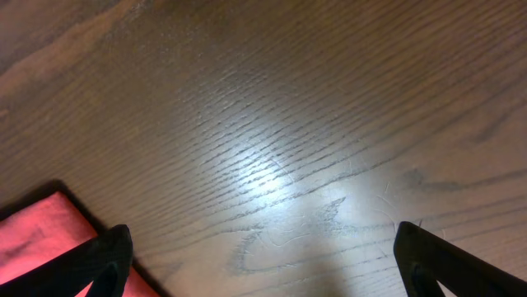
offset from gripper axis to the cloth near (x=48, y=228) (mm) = left: 181, down: 84
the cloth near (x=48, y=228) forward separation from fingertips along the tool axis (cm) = 10.2
